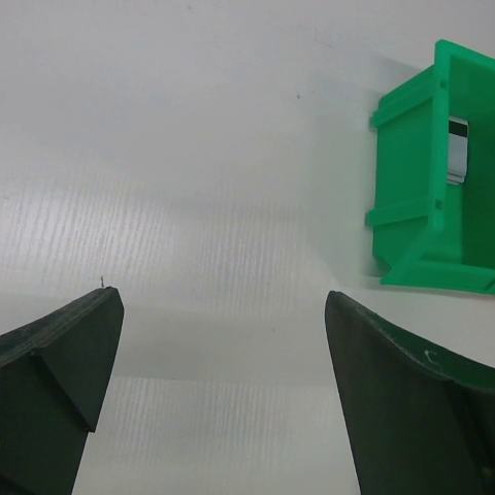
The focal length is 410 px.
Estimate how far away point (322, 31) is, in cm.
35.1
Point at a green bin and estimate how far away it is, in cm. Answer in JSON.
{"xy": [471, 234], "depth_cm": 36.7}
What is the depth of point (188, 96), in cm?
30.6
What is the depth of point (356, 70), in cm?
35.8
